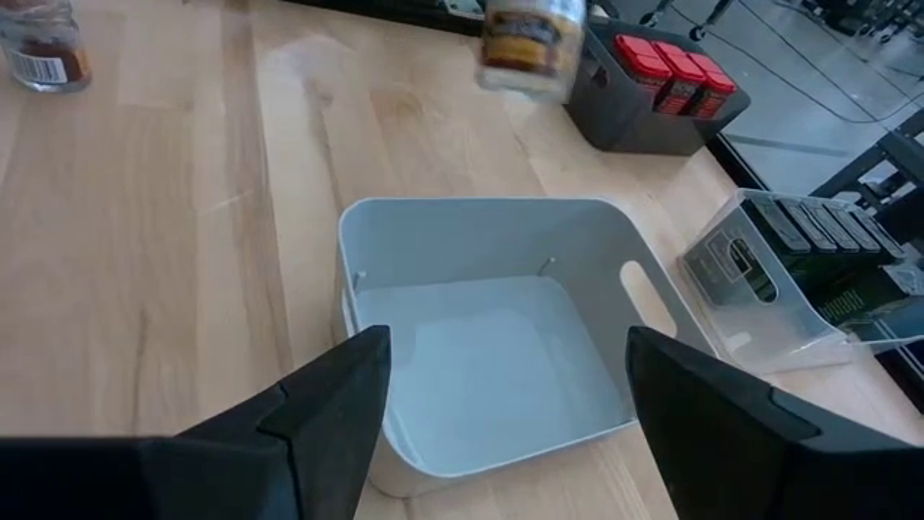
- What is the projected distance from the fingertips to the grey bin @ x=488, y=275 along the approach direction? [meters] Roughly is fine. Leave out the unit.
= 0.22
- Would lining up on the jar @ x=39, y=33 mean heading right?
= Nope.
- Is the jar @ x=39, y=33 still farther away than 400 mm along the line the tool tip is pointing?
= Nope.
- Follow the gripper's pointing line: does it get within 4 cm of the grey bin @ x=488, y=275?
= Nope.
